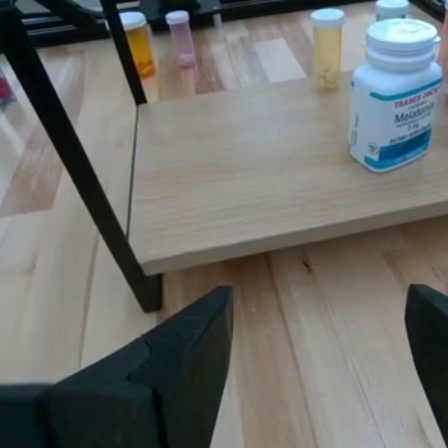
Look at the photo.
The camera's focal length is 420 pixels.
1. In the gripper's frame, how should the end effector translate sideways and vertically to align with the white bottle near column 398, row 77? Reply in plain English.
The alignment correction needed for the white bottle near column 398, row 77 in the gripper frame is 5.3 centimetres right and 5.5 centimetres up.
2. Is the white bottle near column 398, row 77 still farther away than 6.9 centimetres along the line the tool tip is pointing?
yes
